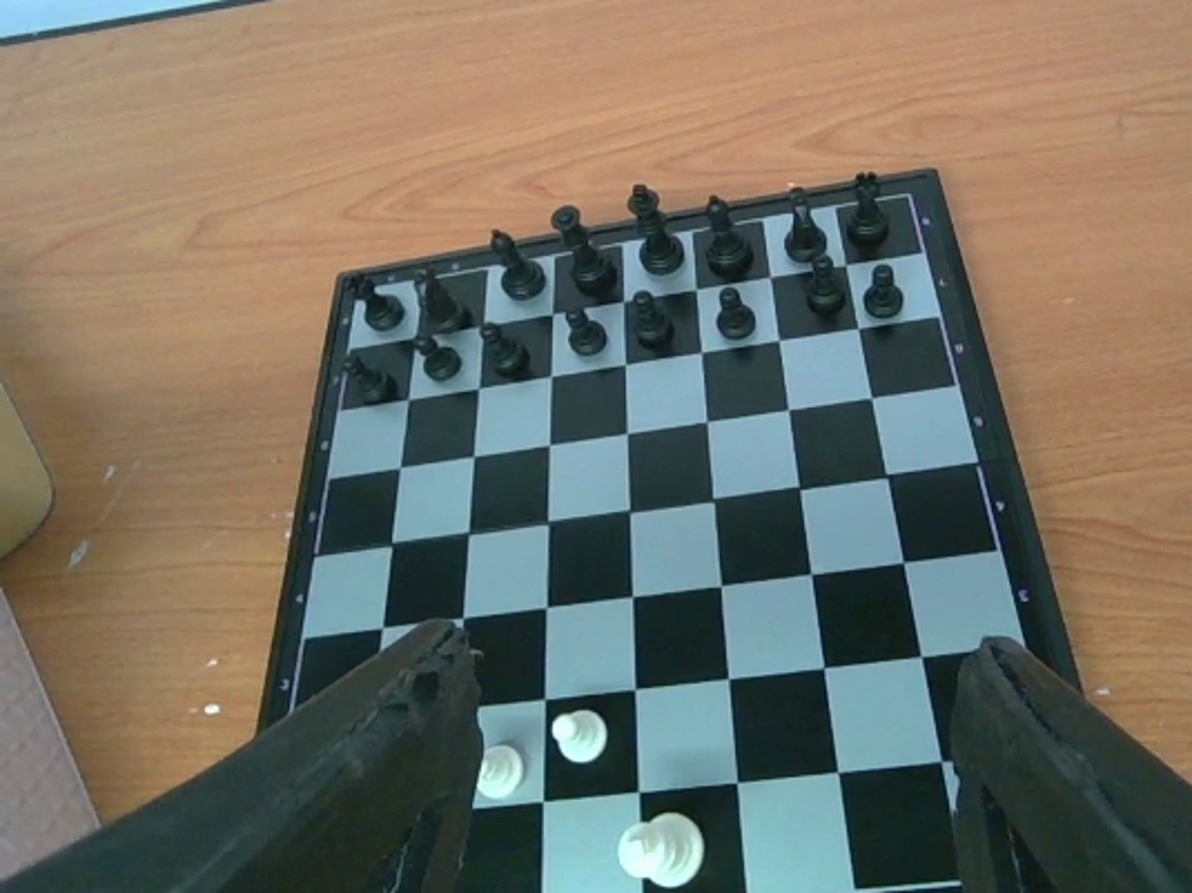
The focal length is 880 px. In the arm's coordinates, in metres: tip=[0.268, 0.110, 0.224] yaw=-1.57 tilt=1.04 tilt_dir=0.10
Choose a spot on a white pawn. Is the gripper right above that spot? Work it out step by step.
White pawn: at (660, 851)
Where the gripper would land: (843, 814)
Gap right in the image ≈ -0.054 m
Gap up in the image ≈ -0.010 m
Image right, in the arm's axes = (cos(yaw), sin(yaw)) = (cos(-1.57), sin(-1.57)) = (0.001, -1.000)
Image up, in the arm's axes = (-sin(yaw), cos(yaw)) = (1.000, 0.001)
Move = gap right × image right + gap up × image up = -0.054 × (0.001, -1.000) + (-0.010) × (1.000, 0.001) = (-0.010, 0.054) m
Target = tip + move = (0.268, 0.110) + (-0.010, 0.054) = (0.258, 0.164) m
Length of the move = √((-0.010)² + 0.054²) = 0.055 m
Lined up (within 0.02 m)? 0.055 ≥ 0.02, so no
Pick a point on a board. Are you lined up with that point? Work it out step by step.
Board: at (745, 551)
Where the gripper would land: (843, 814)
Gap right in the image ≈ -0.029 m
Gap up in the image ≈ 0.085 m
Image right, in the arm's axes = (cos(yaw), sin(yaw)) = (cos(-1.57), sin(-1.57)) = (0.001, -1.000)
Image up, in the arm's axes = (-sin(yaw), cos(yaw)) = (1.000, 0.001)
Move = gap right × image right + gap up × image up = -0.029 × (0.001, -1.000) + 0.085 × (1.000, 0.001) = (0.085, 0.029) m
Target = tip + move = (0.268, 0.110) + (0.085, 0.029) = (0.353, 0.139) m
Length of the move = √(0.085² + 0.029²) = 0.090 m
Lined up (within 0.02 m)? 0.090 ≥ 0.02, so no
